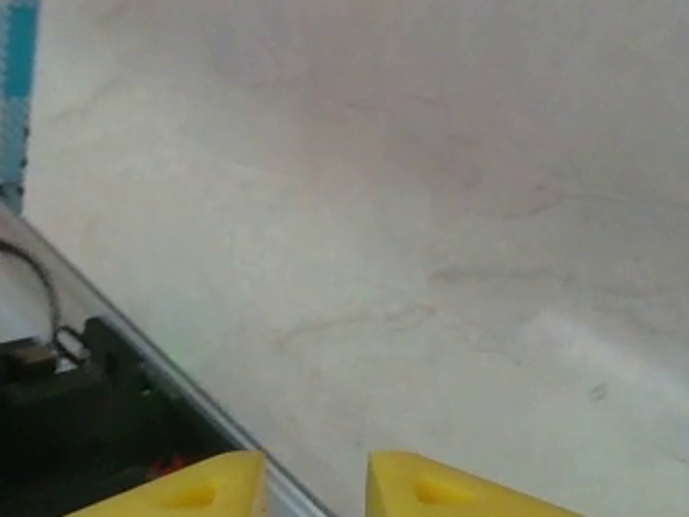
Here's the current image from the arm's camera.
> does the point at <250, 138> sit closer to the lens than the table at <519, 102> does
no
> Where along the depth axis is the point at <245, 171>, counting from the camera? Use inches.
19.2 in
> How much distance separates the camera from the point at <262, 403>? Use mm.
516 mm
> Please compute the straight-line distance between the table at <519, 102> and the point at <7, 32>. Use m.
0.531 m
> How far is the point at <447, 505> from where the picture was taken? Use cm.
7.8 cm
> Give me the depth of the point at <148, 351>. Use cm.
59.5 cm
